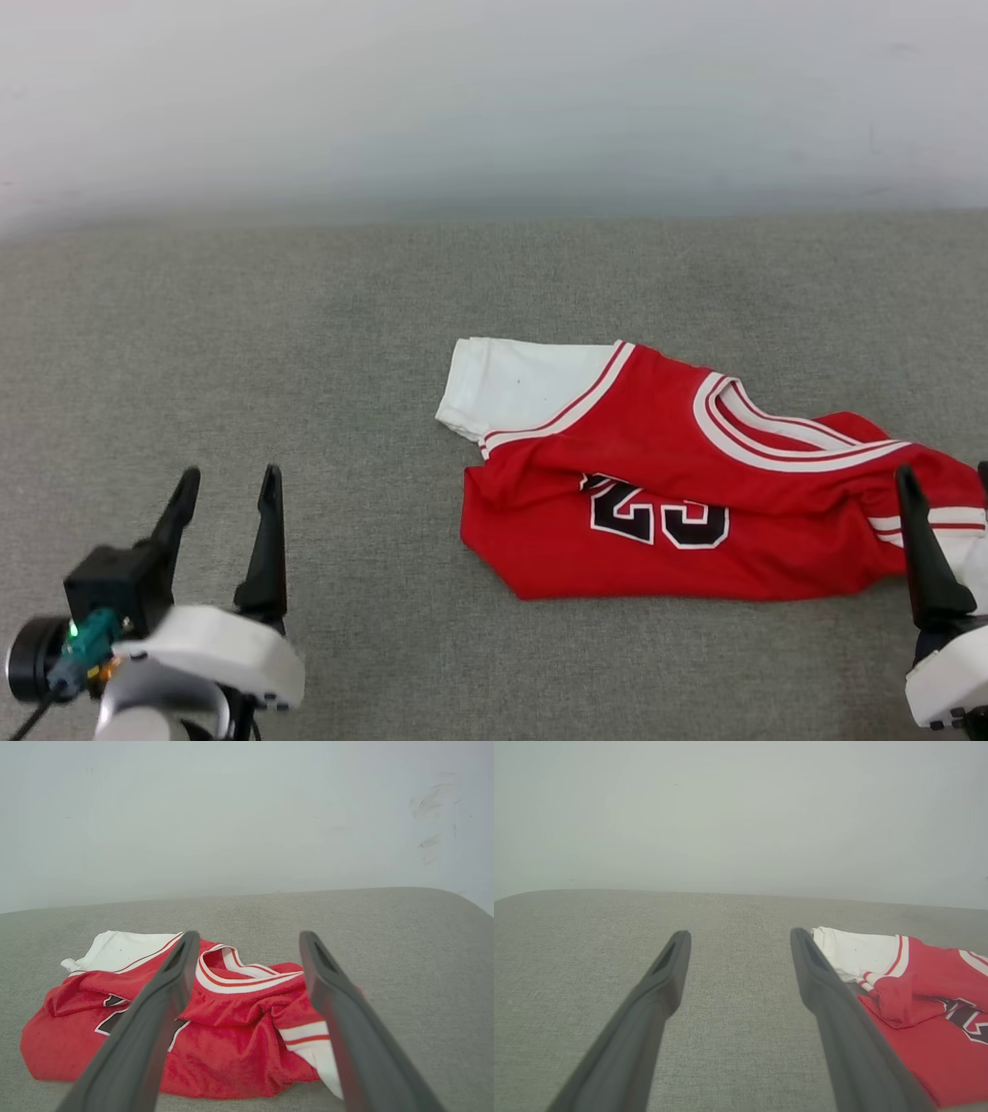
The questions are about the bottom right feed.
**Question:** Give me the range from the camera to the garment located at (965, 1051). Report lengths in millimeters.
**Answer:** 196mm

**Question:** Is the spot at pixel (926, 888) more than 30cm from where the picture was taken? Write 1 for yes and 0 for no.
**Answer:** 1

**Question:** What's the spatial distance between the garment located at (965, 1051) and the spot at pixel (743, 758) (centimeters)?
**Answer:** 56.7cm

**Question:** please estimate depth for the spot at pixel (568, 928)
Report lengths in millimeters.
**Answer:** 341mm

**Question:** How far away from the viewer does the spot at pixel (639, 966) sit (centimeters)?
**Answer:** 28.4cm

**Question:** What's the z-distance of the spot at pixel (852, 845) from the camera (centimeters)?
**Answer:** 59.6cm

